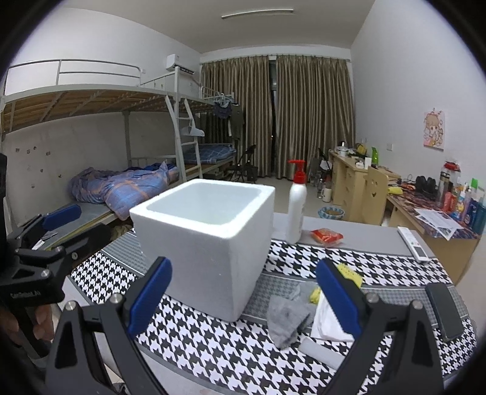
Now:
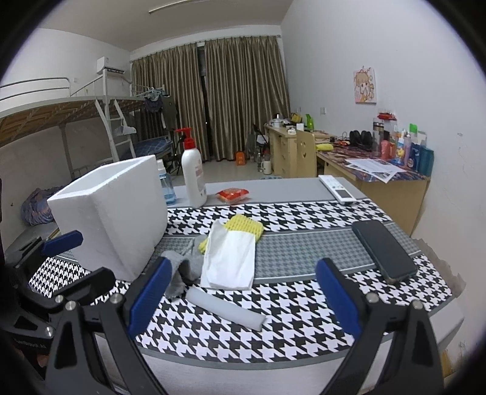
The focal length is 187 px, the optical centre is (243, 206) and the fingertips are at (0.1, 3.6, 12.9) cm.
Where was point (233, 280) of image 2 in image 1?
[343, 333]
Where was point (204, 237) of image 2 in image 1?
[313, 285]
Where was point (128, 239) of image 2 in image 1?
[243, 283]
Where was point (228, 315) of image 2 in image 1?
[335, 365]
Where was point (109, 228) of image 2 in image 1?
[235, 272]
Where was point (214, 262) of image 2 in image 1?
[329, 316]
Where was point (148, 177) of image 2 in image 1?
[267, 213]
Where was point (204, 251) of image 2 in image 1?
[315, 301]
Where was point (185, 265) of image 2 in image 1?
[306, 318]
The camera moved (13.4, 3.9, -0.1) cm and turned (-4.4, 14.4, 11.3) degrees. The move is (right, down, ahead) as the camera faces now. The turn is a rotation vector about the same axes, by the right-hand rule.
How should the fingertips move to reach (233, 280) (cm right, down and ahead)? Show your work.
Match in image 1: (343, 333)
Lens distortion: too large to triangulate
Depth ≈ 24.4 cm
Right of the camera ≈ -1.4 cm
Down from the camera ≈ 10.2 cm
From the fingertips = (right, down, depth) − fingertips = (-1.4, 10.2, 24.4) − (0.1, 3.6, 12.9) = (-1.5, 6.6, 11.5) cm
Between the fingers? no
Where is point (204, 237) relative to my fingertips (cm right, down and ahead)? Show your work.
Match in image 1: (313, 285)
Lens distortion: too large to triangulate
Depth ≈ 32.6 cm
Right of the camera = (x − centre x) × depth / focal length = (204 − 243) × 32.6 / 187 = -6.8 cm
Down from the camera = (y − centre y) × depth / focal length = (237 − 206) × 32.6 / 187 = 5.4 cm
From the fingertips = (right, down, depth) − fingertips = (-6.8, 5.4, 32.6) − (0.1, 3.6, 12.9) = (-6.9, 1.8, 19.7) cm
Between the fingers? no
